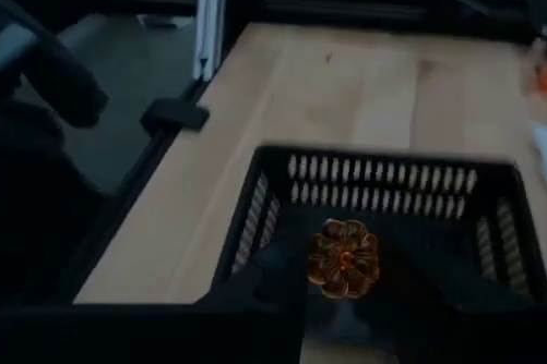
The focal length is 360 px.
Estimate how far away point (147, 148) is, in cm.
30.4
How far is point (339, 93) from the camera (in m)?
0.337
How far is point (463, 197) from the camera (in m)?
0.231
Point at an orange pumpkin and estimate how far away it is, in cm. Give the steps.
Position in the image: (342, 251)
Edges: (343, 222), (343, 296)
Size in pixels = 296 - 222 = 74 px
Actual size ≈ 2.2 cm
Distance = focal length × actual size / size in pixels = 360 × 2.2 / 74 = 10.7 cm
